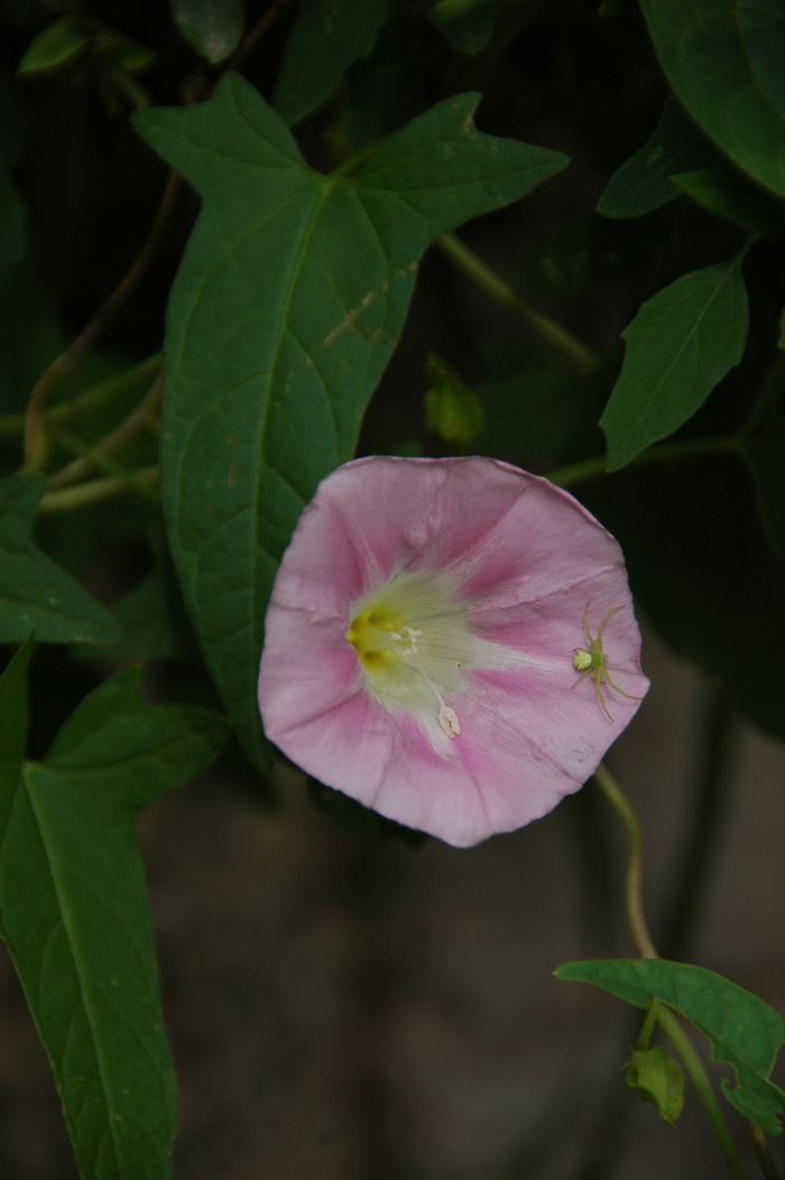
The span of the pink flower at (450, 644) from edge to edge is 48 millimetres.
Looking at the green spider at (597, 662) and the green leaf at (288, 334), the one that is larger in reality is the green leaf.
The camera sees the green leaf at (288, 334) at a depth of 198 millimetres.
